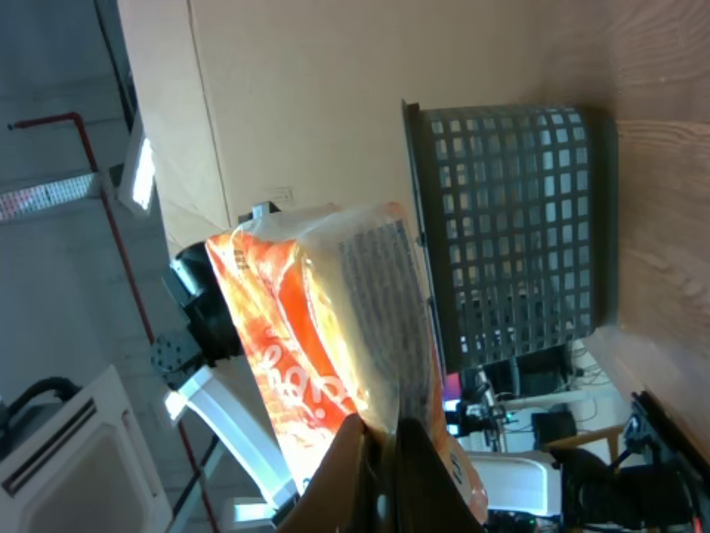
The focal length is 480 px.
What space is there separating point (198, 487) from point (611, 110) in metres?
3.659

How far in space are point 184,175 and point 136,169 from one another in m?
1.971

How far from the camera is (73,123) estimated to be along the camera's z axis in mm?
2903

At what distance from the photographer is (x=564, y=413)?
3115 millimetres

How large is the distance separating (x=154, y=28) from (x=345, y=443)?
1103mm

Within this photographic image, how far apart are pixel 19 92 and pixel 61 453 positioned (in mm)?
2082

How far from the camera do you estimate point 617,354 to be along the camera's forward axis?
711 mm

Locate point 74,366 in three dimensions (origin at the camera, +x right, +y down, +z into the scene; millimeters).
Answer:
(-1832, 656, 3276)

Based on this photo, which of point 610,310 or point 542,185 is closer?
point 542,185

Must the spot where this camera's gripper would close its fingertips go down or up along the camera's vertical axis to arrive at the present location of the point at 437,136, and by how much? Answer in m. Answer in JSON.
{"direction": "up", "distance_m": 0.201}

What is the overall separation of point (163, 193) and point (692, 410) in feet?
3.352

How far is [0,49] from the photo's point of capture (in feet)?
9.228

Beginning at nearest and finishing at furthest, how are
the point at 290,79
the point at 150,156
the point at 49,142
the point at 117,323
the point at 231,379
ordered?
1. the point at 231,379
2. the point at 290,79
3. the point at 150,156
4. the point at 49,142
5. the point at 117,323

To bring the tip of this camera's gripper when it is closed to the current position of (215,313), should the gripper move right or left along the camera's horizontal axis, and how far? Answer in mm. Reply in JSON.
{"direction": "left", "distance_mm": 174}

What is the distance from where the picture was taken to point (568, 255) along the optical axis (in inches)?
26.28

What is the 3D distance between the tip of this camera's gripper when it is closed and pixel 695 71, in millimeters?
500

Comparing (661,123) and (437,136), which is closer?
(661,123)

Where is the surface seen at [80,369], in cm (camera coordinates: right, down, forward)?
(-179.8, 67.7, 328.1)

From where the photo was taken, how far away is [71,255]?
310.6 centimetres

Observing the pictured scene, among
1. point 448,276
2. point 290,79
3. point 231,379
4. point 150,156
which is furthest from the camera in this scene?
point 150,156

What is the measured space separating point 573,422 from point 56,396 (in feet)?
9.876

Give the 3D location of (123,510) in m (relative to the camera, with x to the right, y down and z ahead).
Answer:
(-1.078, 1.141, 2.319)

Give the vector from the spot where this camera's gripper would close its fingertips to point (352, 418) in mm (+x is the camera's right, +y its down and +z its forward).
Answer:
(-7, -6, -4)

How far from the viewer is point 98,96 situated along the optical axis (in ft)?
9.360

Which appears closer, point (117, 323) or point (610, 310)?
point (610, 310)

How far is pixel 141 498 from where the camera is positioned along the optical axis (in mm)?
2483

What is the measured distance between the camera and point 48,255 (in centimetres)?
310.9
